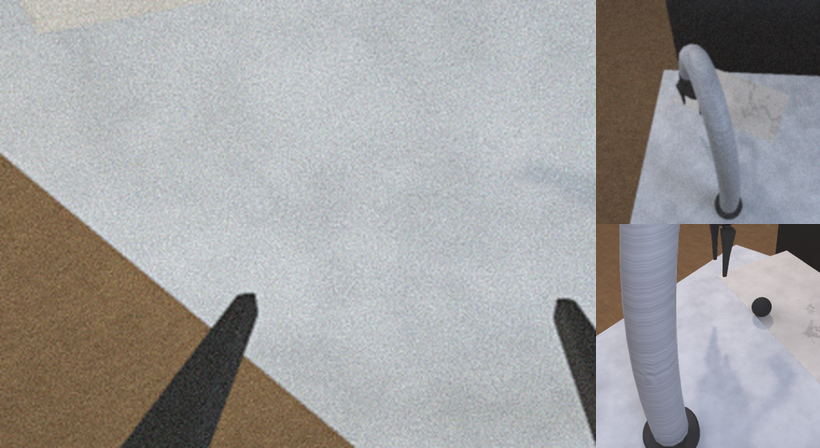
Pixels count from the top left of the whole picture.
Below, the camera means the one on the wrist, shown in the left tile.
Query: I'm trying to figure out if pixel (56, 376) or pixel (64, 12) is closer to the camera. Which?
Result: pixel (64, 12)
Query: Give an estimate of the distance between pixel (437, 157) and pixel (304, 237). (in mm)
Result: 81
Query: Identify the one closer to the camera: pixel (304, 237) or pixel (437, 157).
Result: pixel (437, 157)
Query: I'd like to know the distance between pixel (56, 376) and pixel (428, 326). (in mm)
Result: 1797
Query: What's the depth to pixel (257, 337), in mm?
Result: 311
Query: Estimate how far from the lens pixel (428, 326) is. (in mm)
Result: 283
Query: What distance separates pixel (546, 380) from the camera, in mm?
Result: 296
